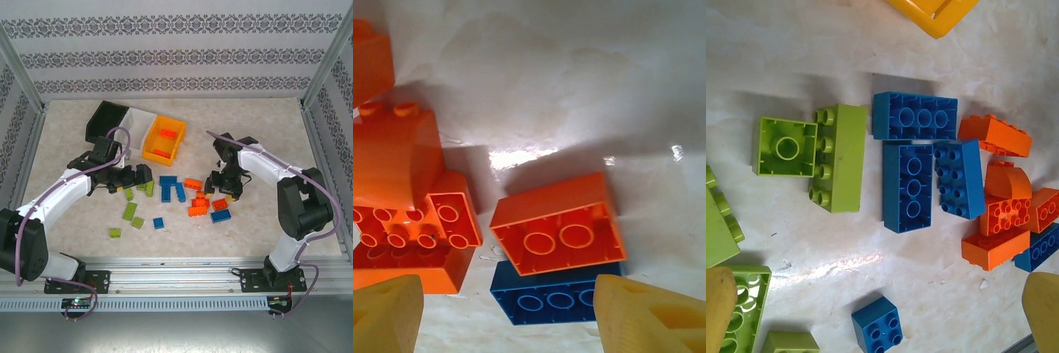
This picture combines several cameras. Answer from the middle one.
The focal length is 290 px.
- TCP correction for the upturned orange-red brick located at [558, 230] (m): 0.020 right / 0.003 up
- forward reach from the fingertips to the blue brick located at [554, 302] (m): 0.034
- side offset from the gripper to the blue brick located at [554, 302] (m): 0.023 right
